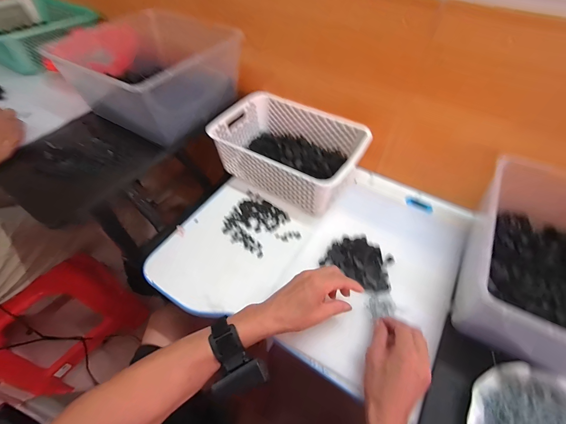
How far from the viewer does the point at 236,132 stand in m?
0.688

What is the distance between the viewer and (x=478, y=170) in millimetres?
520

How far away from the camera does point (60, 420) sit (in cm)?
28.1

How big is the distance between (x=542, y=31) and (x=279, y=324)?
0.572 meters

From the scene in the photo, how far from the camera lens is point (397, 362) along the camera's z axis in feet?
1.176

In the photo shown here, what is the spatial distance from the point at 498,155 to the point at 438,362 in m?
0.360

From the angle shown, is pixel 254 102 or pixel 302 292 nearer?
pixel 302 292

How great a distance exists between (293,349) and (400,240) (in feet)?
0.953

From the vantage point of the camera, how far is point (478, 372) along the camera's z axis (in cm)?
37.7

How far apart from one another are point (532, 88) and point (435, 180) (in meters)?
0.207

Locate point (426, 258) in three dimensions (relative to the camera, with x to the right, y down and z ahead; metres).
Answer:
(0.264, 0.086, 0.514)

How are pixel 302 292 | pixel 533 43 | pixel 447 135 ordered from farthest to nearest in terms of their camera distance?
pixel 447 135 > pixel 533 43 > pixel 302 292

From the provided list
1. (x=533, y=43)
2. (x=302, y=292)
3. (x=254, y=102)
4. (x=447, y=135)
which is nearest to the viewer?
(x=302, y=292)

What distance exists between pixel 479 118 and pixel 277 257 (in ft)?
1.466

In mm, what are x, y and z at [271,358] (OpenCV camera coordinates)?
(-41, 514, 980)

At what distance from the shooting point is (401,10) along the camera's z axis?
0.491m

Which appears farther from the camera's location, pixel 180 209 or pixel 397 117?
pixel 180 209

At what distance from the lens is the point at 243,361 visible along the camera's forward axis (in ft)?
1.186

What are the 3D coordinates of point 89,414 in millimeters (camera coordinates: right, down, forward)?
(-195, 205, 283)

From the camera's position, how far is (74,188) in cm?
52.4

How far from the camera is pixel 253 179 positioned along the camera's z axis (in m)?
0.638

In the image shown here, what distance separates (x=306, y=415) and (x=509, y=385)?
66.5cm

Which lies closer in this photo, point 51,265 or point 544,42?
point 544,42
